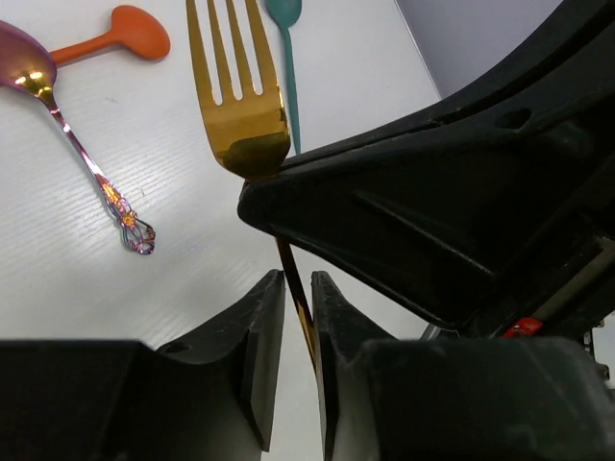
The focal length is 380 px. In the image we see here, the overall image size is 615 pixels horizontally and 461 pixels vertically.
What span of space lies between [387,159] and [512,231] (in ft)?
0.14

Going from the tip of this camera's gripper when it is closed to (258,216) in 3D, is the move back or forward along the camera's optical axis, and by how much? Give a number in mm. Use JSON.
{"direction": "back", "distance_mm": 34}

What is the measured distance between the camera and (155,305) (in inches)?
9.89

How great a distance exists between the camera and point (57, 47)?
0.780ft

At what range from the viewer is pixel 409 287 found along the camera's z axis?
12.0 centimetres

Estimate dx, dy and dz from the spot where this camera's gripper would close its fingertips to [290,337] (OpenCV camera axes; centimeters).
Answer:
(-1.1, 6.9, 16.7)

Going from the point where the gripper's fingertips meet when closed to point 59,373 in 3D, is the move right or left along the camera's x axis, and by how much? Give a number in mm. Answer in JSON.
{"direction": "left", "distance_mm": 16}

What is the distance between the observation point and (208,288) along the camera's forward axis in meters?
0.28

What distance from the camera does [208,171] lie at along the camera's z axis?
0.958 ft

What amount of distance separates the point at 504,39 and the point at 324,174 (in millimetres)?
550

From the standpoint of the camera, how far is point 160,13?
28.7 centimetres

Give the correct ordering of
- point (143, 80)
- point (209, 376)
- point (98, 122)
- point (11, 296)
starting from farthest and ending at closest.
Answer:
point (143, 80)
point (98, 122)
point (11, 296)
point (209, 376)

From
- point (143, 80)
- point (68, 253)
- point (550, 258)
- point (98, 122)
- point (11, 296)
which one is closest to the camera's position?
point (550, 258)

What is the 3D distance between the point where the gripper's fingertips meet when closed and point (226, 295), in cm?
15.1

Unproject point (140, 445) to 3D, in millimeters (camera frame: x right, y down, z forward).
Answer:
(-16, 20, 35)

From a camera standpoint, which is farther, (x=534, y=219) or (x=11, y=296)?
(x=11, y=296)

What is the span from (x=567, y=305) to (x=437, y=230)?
4.0 cm

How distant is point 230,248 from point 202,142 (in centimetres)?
8.5

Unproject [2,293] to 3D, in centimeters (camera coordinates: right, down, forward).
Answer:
(-16.7, 3.1, 20.2)

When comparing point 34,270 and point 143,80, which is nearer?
point 34,270

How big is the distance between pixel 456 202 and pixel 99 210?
22.0 cm

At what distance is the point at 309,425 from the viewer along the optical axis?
31.5 centimetres

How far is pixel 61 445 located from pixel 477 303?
0.11 meters

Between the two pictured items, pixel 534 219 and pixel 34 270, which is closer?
pixel 534 219

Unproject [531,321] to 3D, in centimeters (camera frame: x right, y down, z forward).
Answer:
(6.2, 2.4, 10.5)

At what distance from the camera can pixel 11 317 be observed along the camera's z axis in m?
0.20

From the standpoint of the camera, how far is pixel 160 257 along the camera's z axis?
0.26 m
